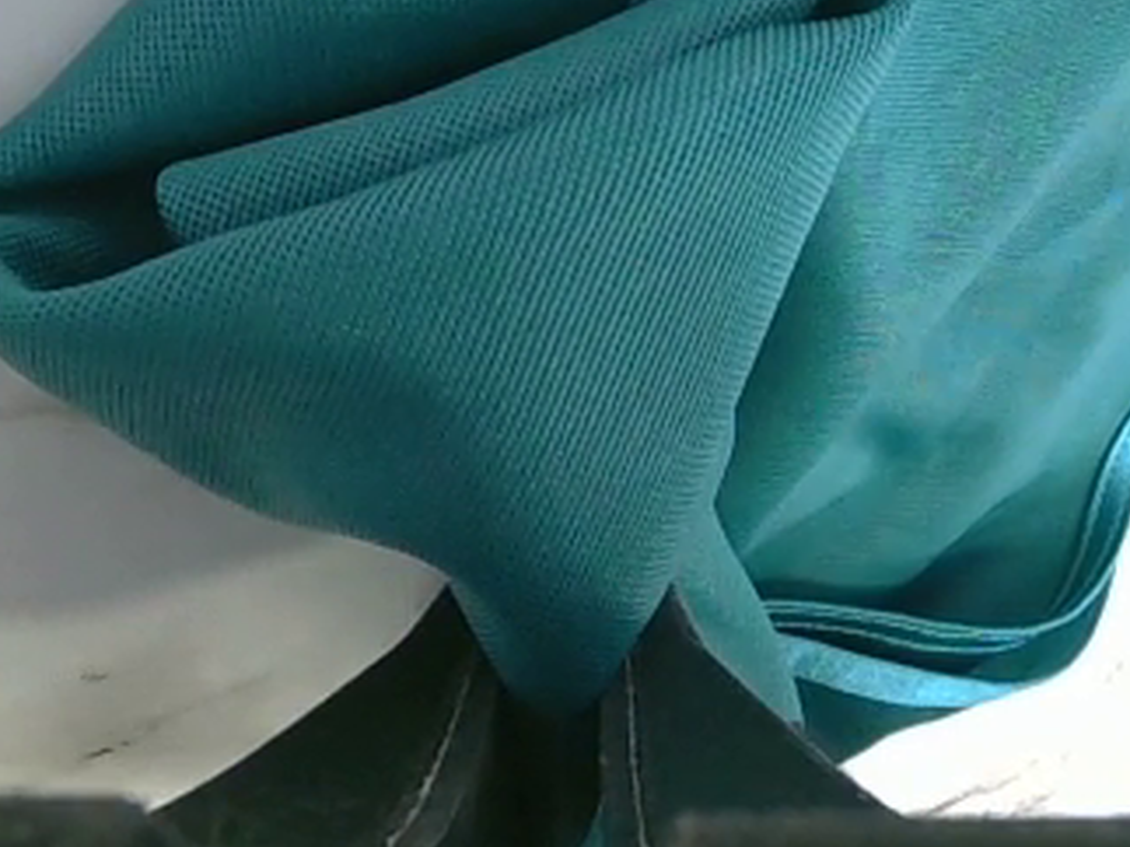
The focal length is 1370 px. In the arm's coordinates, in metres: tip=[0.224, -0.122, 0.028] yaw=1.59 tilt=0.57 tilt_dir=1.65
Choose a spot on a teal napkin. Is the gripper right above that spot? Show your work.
Teal napkin: pixel (970, 162)
Spot straight below the gripper: (497, 462)
Offset right in the picture ~ 0.062 m
Offset up in the picture ~ 0.021 m
Picture right, in the arm's axes = (cos(yaw), sin(yaw)) = (cos(1.59), sin(1.59)) = (-0.019, 1.000)
Picture up, in the arm's axes = (-sin(yaw), cos(yaw)) = (-1.000, -0.019)
Move = offset right * picture right + offset up * picture up = 0.062 * (-0.019, 1.000) + 0.021 * (-1.000, -0.019) = (-0.022, 0.062) m
Goal = tip + move = (0.224, -0.122) + (-0.022, 0.062) = (0.202, -0.060) m
Distance to move = sqrt((-0.022)**2 + 0.062**2) = 0.066 m
Lined up (within 0.02 m)? 0.066 >= 0.02, so no
